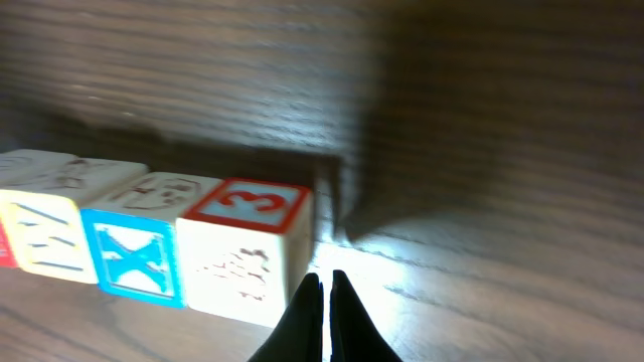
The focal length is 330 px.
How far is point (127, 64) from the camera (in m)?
0.103
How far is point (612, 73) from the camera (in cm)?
7.5
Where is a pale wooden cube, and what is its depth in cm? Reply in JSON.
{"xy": [245, 229], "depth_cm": 8.2}
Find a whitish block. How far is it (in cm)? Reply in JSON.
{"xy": [131, 216], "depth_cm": 8.9}
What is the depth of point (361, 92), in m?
0.090
